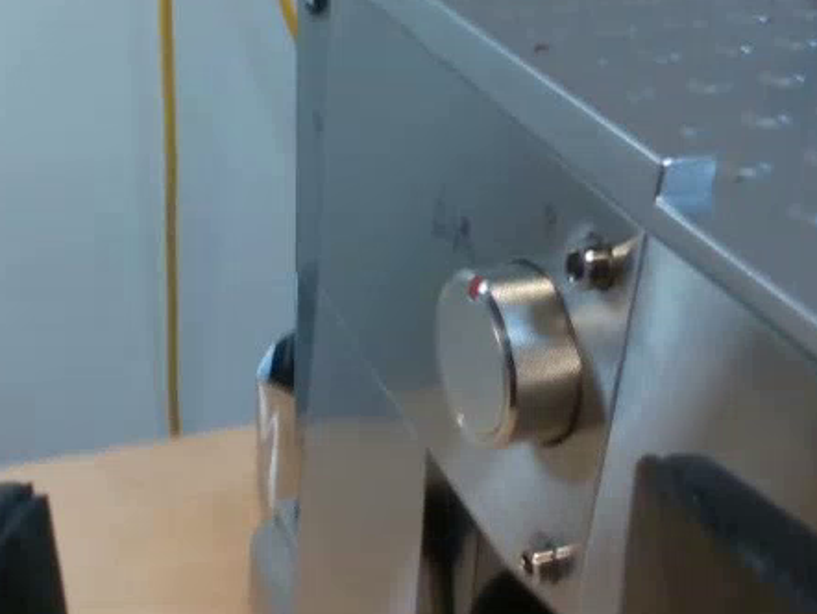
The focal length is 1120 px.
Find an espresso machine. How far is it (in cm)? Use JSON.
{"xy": [357, 198], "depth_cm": 33.4}
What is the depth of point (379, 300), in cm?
32.5
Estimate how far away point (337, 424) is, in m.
0.374
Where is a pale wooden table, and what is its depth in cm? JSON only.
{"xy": [137, 531], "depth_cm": 58.1}
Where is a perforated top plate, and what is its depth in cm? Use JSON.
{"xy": [745, 69], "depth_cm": 23.6}
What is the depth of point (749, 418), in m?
0.171
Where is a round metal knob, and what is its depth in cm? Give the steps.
Position in the image: (511, 356)
Edges: (511, 272), (511, 441)
Span in the image = 441 - 272 = 169 px
Actual span ≈ 3.4 cm
Distance = focal length · actual span / span in the image = 1120 · 3.4 / 169 = 22.5 cm
